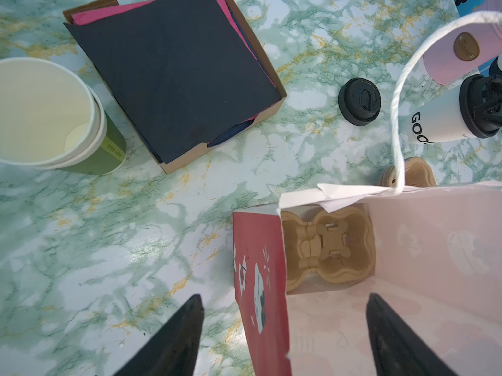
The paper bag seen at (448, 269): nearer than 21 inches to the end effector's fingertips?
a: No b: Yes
b
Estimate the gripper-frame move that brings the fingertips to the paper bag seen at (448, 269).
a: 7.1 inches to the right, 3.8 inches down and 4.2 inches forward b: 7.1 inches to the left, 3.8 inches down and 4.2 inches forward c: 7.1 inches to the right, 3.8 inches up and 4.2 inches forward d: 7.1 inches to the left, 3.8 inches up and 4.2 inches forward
a
